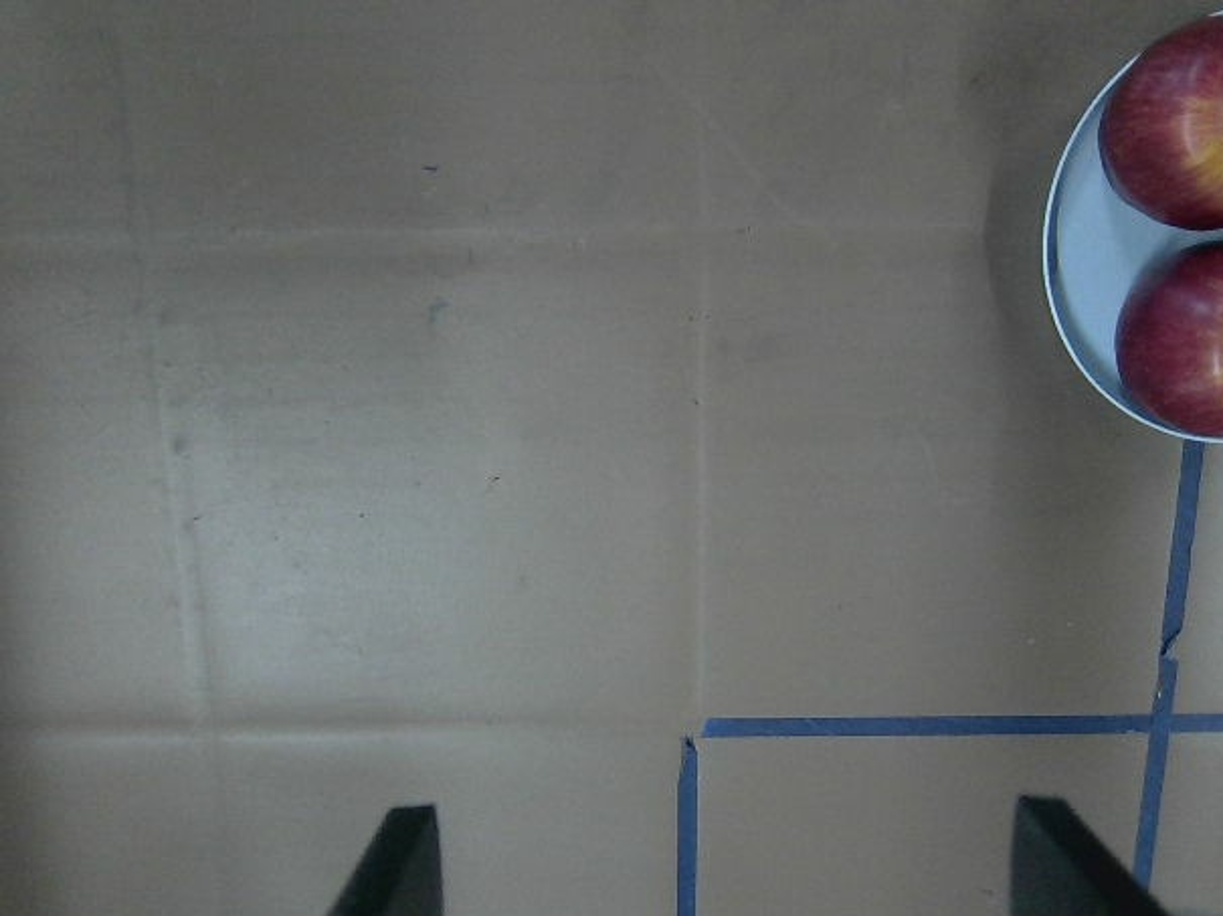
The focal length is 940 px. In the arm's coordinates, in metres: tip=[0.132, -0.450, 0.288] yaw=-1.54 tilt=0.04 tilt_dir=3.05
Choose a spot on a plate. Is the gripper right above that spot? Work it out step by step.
Plate: pixel (1098, 243)
Spot straight below the gripper: (680, 518)
Offset right in the picture ≈ 0.187 m
Offset up in the picture ≈ 0.120 m
Picture right, in the arm's axes = (cos(yaw), sin(yaw)) = (cos(-1.54), sin(-1.54)) = (0.031, -1.000)
Picture up, in the arm's axes = (-sin(yaw), cos(yaw)) = (1.000, 0.031)
Move = offset right · picture right + offset up · picture up = 0.187 · (0.031, -1.000) + 0.120 · (1.000, 0.031) = (0.126, -0.183) m
Target = tip + move = (0.132, -0.450) + (0.126, -0.183) = (0.258, -0.633) m
Distance to move = √(0.126² + (-0.183)²) = 0.222 m
Lined up (within 0.02 m)? 0.222 ≥ 0.02, so no
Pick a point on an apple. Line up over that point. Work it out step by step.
Apple: pixel (1205, 322)
Spot straight below the gripper: (680, 518)
Offset right in the picture ≈ 0.205 m
Offset up in the picture ≈ 0.085 m
Picture right, in the arm's axes = (cos(yaw), sin(yaw)) = (cos(-1.54), sin(-1.54)) = (0.031, -1.000)
Picture up, in the arm's axes = (-sin(yaw), cos(yaw)) = (1.000, 0.031)
Move = offset right · picture right + offset up · picture up = 0.205 · (0.031, -1.000) + 0.085 · (1.000, 0.031) = (0.091, -0.202) m
Target = tip + move = (0.132, -0.450) + (0.091, -0.202) = (0.223, -0.652) m
Distance to move = √(0.091² + (-0.202)²) = 0.222 m
Lined up already (within 0.02 m)? 0.222 ≥ 0.02, so no
